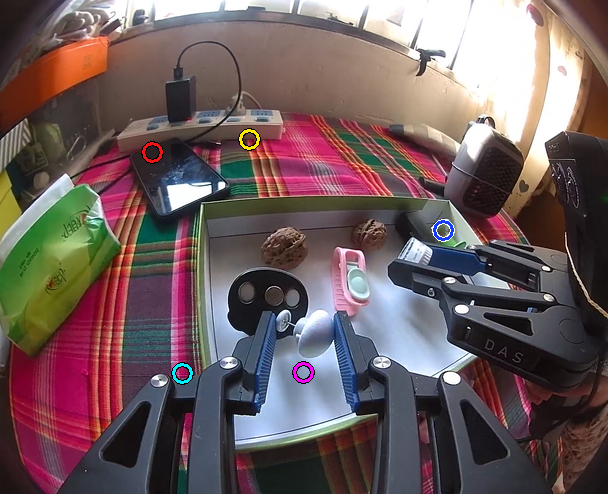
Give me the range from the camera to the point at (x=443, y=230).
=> 7.6 inches
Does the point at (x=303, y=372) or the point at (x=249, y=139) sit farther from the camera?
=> the point at (x=249, y=139)
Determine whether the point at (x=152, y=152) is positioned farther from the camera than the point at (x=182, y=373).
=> yes
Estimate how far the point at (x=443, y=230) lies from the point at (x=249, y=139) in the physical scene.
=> 10.6 inches
